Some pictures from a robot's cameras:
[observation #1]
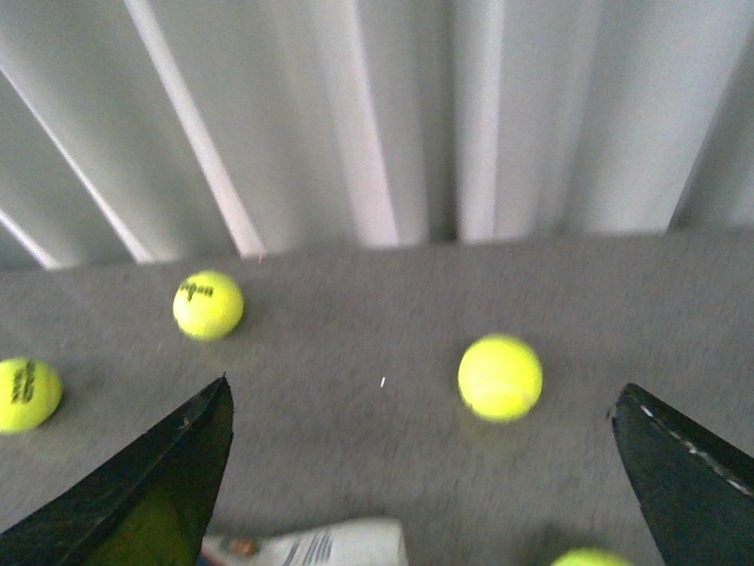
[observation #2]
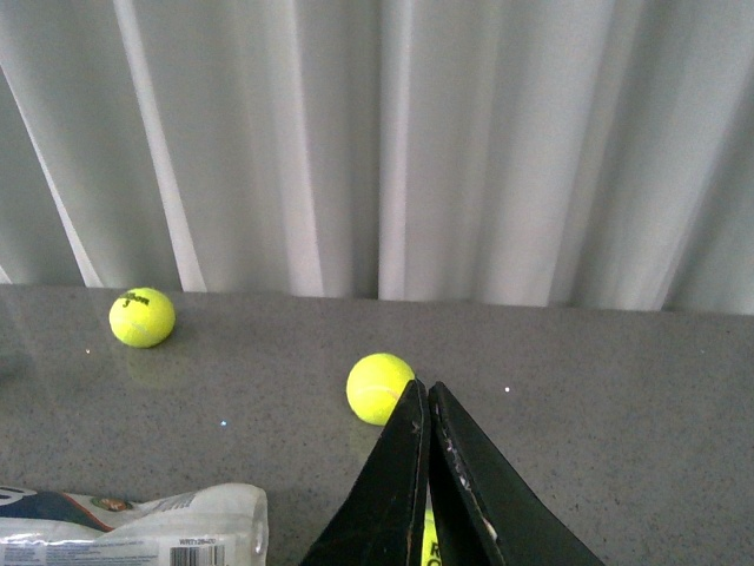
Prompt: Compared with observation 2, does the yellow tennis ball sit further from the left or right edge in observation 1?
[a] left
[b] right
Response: [a]

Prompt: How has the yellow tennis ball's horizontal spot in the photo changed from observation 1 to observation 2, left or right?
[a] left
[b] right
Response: [a]

